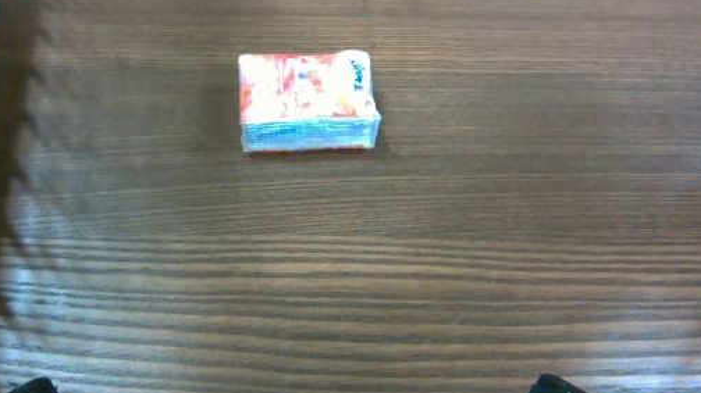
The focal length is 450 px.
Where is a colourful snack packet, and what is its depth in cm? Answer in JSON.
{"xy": [306, 96], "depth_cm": 23.7}
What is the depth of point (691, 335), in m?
0.220
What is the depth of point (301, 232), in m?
0.236
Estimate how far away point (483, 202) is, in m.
0.249
